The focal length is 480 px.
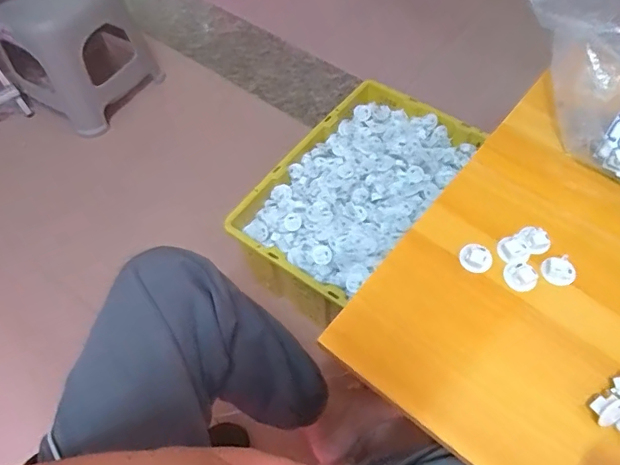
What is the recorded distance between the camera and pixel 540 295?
0.490 m

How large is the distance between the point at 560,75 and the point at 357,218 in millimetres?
381

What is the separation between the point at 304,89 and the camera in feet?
4.489

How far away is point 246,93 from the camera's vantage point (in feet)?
4.535

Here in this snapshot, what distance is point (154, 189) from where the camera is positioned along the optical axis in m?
1.468

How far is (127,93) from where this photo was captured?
52.54 inches

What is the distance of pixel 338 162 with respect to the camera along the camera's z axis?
0.932 meters

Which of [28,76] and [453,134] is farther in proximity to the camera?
[28,76]

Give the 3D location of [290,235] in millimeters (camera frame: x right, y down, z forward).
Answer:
(-35, 5, 841)

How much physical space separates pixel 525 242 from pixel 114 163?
3.917 feet

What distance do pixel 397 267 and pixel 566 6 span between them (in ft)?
1.462

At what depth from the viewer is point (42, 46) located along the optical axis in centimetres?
113.7

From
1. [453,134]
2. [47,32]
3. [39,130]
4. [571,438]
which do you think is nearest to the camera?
[571,438]

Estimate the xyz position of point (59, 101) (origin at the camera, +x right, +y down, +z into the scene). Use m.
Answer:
(-0.661, -0.347, 1.256)

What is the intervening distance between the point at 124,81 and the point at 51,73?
17.5 cm

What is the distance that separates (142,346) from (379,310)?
0.824 ft

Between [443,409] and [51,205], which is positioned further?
[51,205]

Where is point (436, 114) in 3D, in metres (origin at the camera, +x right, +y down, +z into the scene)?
(0.259, -0.240, 0.973)

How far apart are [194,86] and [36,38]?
0.405m

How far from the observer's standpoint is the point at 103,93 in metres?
1.248

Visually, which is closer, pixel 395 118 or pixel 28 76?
pixel 395 118

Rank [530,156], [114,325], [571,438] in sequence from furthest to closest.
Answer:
[530,156]
[114,325]
[571,438]

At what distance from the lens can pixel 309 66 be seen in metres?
1.401
